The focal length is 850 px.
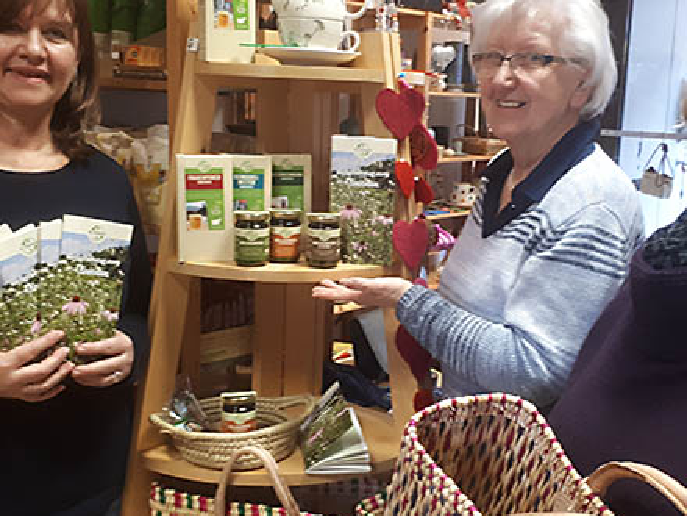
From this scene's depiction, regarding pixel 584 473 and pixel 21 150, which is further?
pixel 21 150

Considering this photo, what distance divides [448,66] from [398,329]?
368 centimetres

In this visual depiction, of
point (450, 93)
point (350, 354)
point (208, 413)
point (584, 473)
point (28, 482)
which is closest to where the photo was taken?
point (584, 473)

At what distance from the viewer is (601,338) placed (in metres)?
1.31

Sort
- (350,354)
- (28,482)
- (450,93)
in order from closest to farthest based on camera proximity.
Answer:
(28,482), (350,354), (450,93)

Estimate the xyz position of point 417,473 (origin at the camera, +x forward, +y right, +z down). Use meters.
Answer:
(1.05, 0.09, 0.27)

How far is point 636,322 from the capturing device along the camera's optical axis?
46.2 inches

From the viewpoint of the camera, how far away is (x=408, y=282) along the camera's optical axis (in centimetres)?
161

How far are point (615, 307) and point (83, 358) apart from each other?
0.88 m

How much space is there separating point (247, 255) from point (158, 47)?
730mm

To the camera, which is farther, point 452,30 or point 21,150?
point 452,30

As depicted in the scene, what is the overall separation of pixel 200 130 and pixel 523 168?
63cm

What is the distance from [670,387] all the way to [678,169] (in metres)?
5.64

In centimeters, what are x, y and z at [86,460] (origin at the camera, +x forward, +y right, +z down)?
(154, -46, 36)

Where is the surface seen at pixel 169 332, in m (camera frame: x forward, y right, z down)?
(1.69, -0.34, 0.15)

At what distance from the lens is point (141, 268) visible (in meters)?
1.72

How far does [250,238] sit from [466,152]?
12.7ft

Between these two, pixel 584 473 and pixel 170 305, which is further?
pixel 170 305

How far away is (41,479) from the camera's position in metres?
1.47

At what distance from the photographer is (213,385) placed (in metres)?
1.99

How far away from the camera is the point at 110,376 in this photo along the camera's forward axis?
4.89 ft

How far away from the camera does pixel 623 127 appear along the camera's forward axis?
614cm

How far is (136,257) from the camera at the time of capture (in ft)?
5.61
